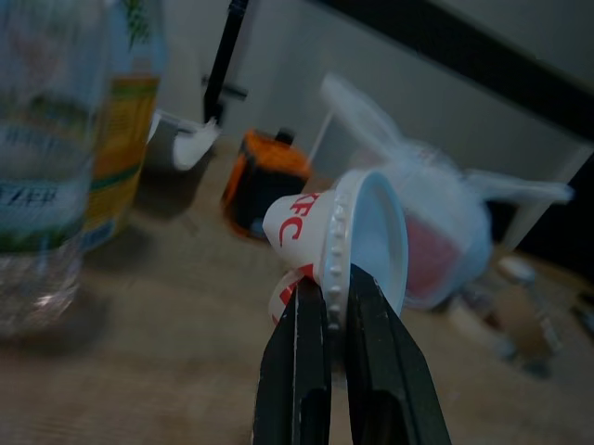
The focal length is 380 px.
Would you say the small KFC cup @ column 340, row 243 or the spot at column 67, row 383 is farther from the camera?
the spot at column 67, row 383

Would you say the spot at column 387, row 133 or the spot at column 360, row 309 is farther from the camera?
the spot at column 387, row 133

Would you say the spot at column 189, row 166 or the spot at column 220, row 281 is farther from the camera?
the spot at column 189, row 166

